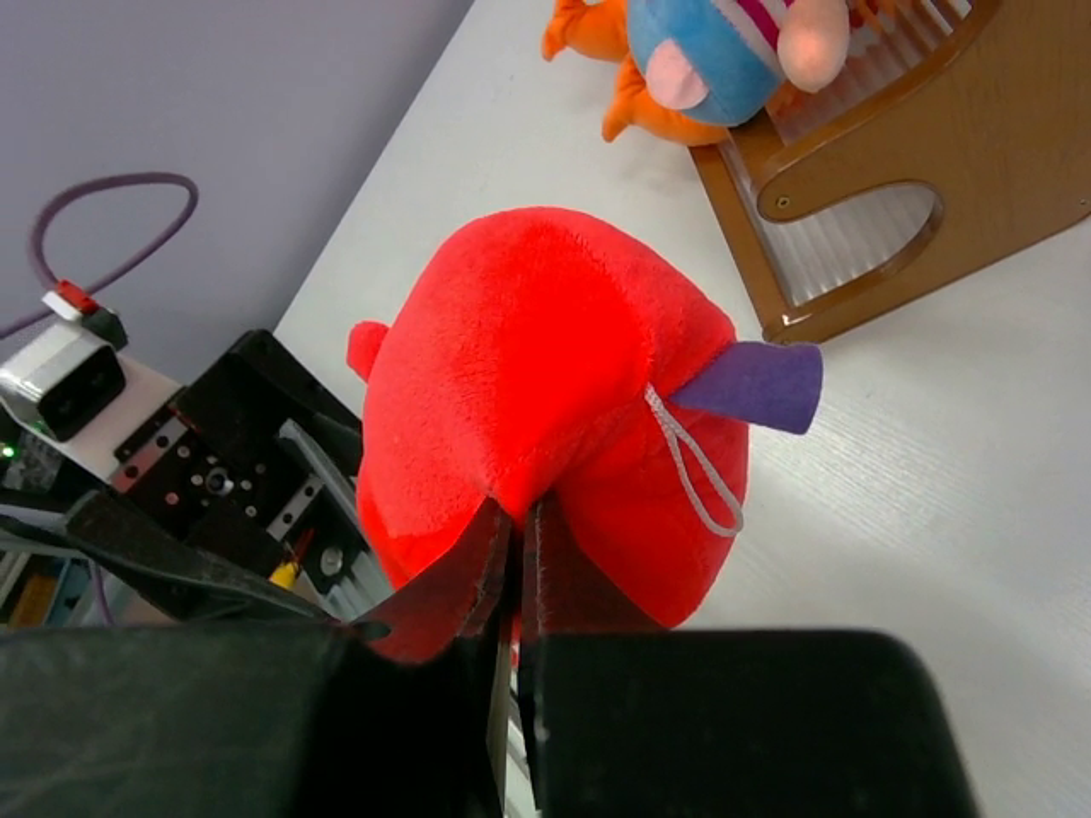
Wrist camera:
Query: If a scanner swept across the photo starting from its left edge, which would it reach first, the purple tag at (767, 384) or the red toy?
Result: The red toy
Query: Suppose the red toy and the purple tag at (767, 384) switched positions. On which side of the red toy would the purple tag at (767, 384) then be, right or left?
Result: Left
